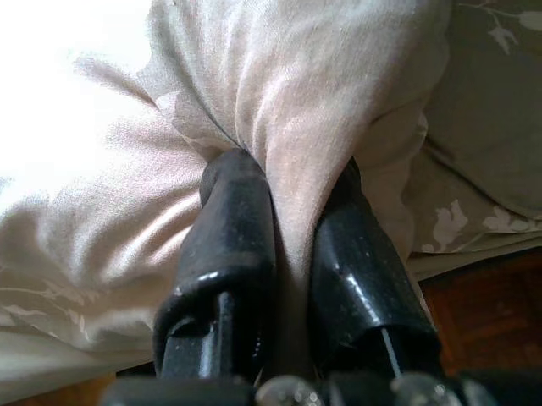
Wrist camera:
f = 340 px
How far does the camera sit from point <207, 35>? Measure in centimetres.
about 8.1 cm
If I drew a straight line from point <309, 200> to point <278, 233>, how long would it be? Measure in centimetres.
about 0.8 cm
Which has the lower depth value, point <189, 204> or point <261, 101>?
point <261, 101>
